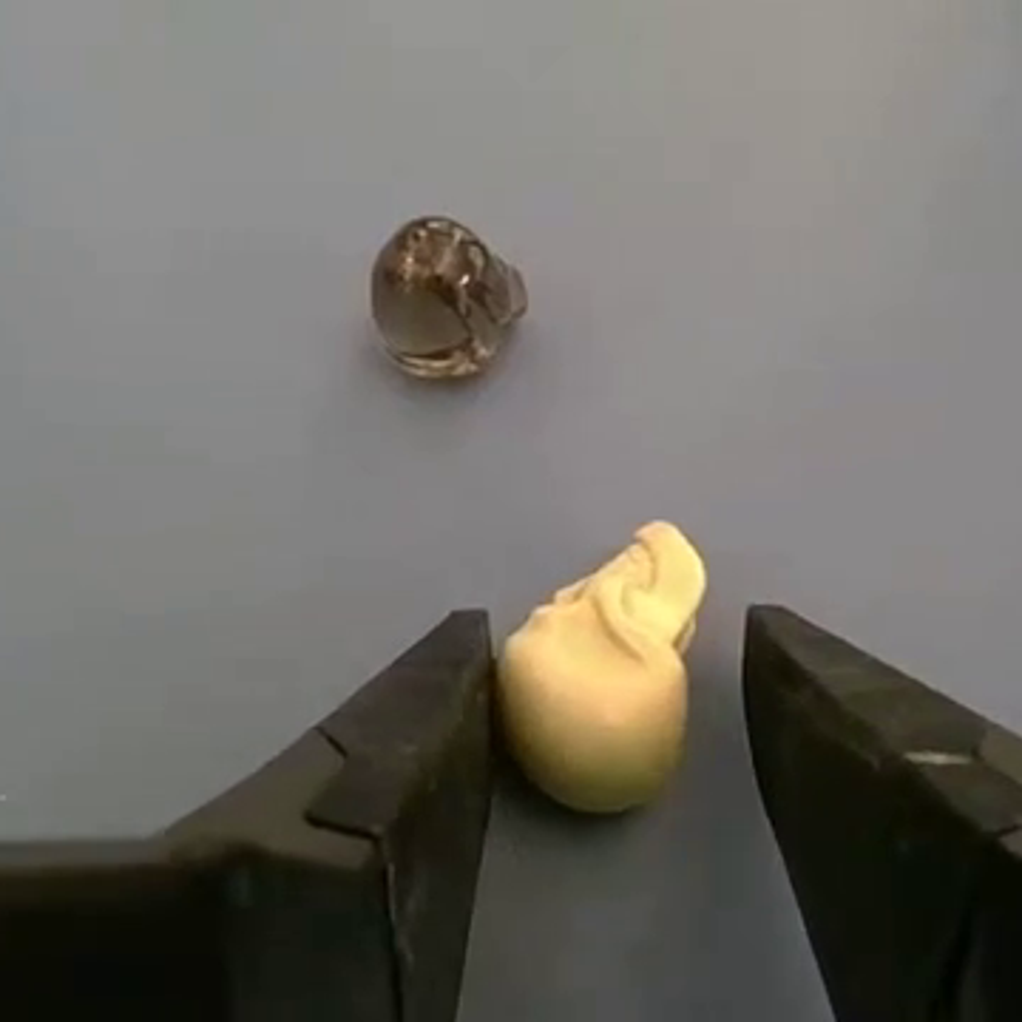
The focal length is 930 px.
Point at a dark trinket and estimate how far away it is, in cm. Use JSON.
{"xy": [444, 299], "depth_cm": 12.1}
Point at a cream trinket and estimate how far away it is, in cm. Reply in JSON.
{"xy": [597, 682], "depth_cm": 9.5}
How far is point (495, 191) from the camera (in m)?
0.151
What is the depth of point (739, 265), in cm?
15.0
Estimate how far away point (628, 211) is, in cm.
15.3
